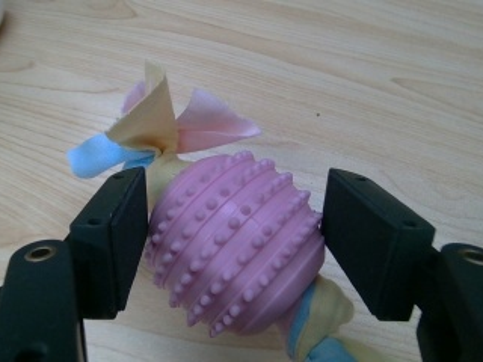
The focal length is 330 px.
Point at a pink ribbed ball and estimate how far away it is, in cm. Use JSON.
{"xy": [234, 248], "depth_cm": 7.9}
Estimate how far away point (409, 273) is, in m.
0.07
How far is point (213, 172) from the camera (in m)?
0.09
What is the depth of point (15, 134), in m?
0.20
